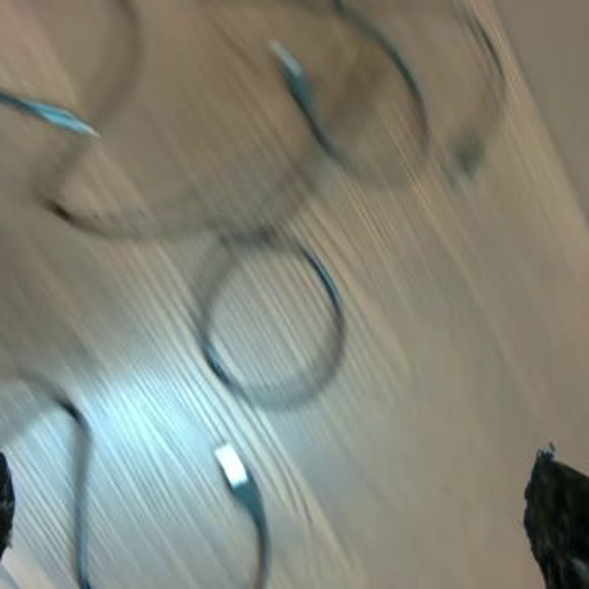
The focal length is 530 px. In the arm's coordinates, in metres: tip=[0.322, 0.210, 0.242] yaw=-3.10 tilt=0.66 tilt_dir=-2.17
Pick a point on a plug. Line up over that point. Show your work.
Plug: pixel (229, 467)
Going straight down, the gripper lands at: (99, 371)
Offset right in the image ≈ 0.085 m
Offset up in the image ≈ -0.066 m
Image right, in the arm's axes = (cos(yaw), sin(yaw)) = (cos(-3.10), sin(-3.10)) = (-0.999, -0.042)
Image up, in the arm's axes = (-sin(yaw), cos(yaw)) = (0.042, -0.999)
Move = offset right × image right + offset up × image up = 0.085 × (-0.999, -0.042) + (-0.066) × (0.042, -0.999) = (-0.088, 0.062) m
New position = tip + move = (0.322, 0.210) + (-0.088, 0.062) = (0.234, 0.272) m
Distance to move = √((-0.088)² + 0.062²) = 0.108 m
Lined up before moving (within 0.02 m)? 0.108 ≥ 0.02, so no
